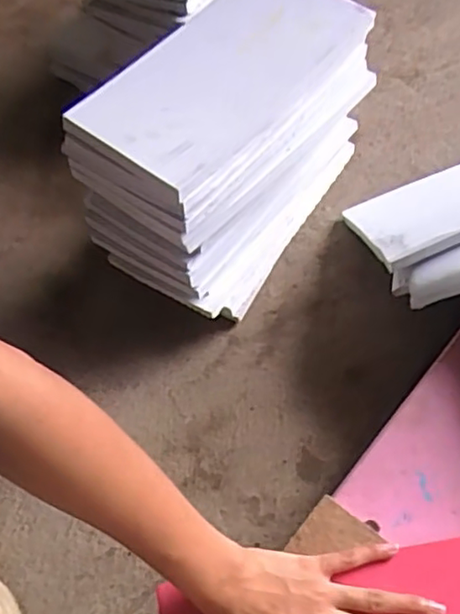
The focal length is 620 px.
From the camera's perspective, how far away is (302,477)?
0.58 m

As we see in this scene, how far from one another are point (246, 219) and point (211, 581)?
1.093 feet

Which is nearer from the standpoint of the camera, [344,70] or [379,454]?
[379,454]

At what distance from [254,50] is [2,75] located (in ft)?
1.65

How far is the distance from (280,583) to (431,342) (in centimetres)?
30.9

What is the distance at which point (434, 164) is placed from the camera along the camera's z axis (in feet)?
2.56

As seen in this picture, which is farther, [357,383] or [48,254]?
[48,254]

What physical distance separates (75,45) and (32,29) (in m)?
0.17

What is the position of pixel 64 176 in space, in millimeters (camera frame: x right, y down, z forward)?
(-196, -153, 748)

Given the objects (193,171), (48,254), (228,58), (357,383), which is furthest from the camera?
(48,254)

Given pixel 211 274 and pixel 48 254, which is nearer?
pixel 211 274

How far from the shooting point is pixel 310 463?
1.928 ft

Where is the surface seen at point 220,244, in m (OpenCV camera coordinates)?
(-0.009, -0.058, 0.586)

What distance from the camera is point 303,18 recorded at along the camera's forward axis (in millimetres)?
590

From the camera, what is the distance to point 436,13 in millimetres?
940

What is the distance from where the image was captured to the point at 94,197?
1.962 ft

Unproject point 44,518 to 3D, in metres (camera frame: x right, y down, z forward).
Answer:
(-0.176, 0.200, 0.572)

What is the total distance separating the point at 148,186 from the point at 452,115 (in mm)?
490

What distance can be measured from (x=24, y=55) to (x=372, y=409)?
700mm

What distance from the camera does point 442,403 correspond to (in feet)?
1.80

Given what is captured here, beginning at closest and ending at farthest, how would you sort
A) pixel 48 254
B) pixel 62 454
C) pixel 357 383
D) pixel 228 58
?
pixel 62 454, pixel 228 58, pixel 357 383, pixel 48 254

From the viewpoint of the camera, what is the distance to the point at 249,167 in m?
0.55

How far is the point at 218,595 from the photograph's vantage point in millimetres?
396
